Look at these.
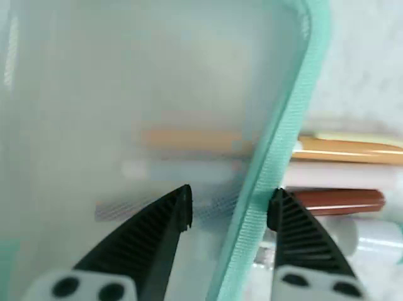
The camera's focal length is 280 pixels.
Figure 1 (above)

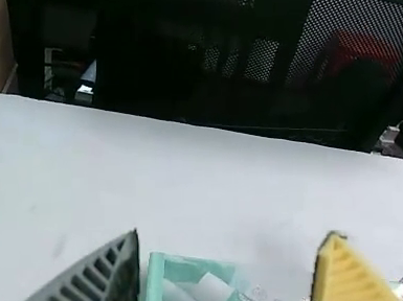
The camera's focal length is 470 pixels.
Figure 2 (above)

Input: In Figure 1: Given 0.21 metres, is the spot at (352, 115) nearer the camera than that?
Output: yes
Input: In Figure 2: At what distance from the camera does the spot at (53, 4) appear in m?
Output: 1.435
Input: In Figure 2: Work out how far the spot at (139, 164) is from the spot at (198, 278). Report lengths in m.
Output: 0.137
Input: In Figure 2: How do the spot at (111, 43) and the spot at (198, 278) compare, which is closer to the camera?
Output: spot at (198, 278)
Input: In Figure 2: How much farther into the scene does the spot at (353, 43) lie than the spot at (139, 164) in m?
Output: 0.226
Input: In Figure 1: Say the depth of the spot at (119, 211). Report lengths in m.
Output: 0.160
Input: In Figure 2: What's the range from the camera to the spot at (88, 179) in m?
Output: 0.403
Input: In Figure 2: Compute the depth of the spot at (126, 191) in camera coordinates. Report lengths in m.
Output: 0.399
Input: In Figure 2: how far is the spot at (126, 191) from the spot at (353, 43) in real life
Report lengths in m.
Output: 0.415
